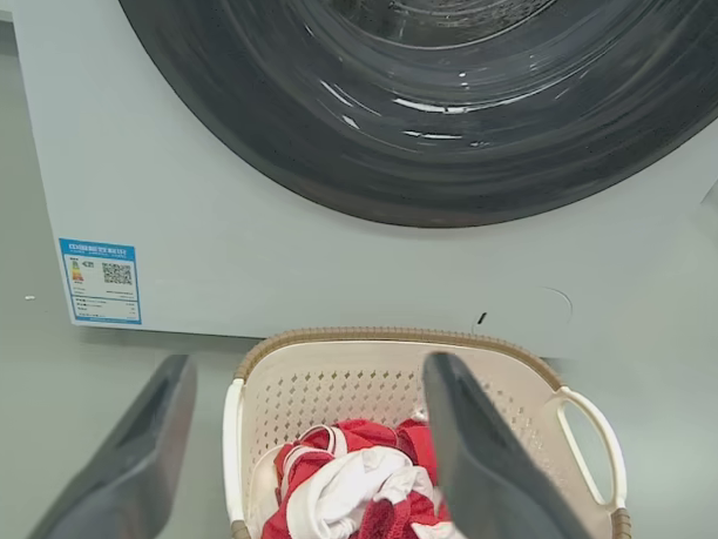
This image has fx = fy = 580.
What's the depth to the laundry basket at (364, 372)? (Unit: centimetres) I'd estimate 52.3 cm.
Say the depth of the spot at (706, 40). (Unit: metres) Somewhere near 0.466 m.
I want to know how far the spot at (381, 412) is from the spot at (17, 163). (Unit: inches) Just about 26.7 in.
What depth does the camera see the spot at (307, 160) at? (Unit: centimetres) It's 46.9 cm away.
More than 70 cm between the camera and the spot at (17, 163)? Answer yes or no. yes
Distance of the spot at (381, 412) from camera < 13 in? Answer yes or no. no
